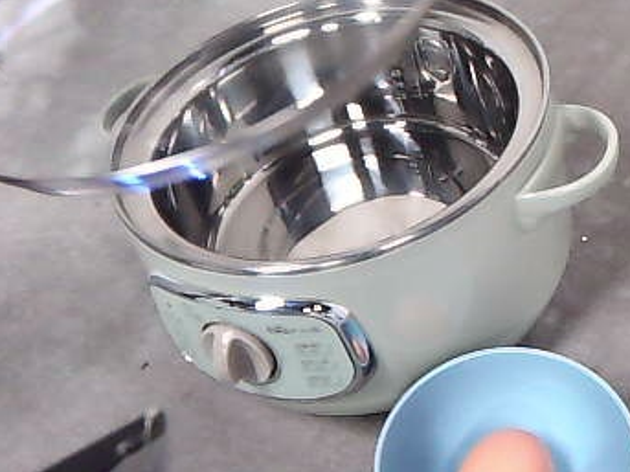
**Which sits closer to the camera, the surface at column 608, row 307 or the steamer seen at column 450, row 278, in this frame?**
the steamer seen at column 450, row 278

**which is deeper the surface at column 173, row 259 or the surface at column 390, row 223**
the surface at column 390, row 223

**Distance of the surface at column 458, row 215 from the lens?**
36.1 centimeters

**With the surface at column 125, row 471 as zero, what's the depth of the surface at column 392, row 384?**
29.9 centimeters

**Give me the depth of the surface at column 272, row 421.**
47.7 centimeters

